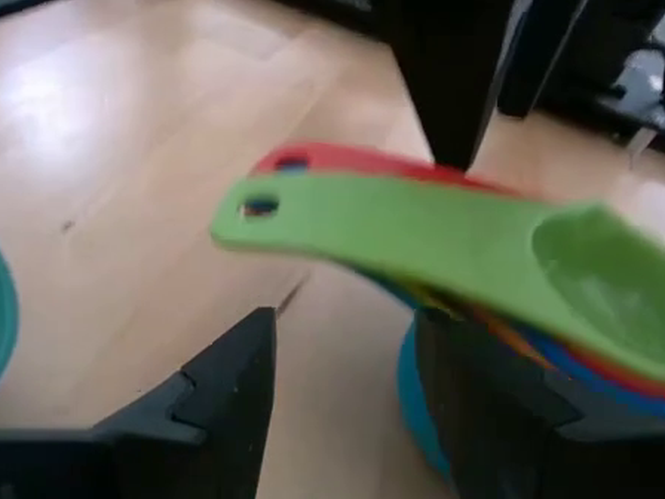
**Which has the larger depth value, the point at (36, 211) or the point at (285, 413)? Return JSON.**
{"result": "point at (36, 211)"}

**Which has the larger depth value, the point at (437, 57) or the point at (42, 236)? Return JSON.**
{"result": "point at (42, 236)"}

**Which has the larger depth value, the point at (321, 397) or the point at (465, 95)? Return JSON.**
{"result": "point at (321, 397)"}

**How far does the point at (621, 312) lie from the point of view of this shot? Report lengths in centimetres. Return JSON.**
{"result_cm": 13.0}

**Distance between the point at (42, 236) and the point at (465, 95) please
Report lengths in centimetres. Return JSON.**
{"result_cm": 15.7}

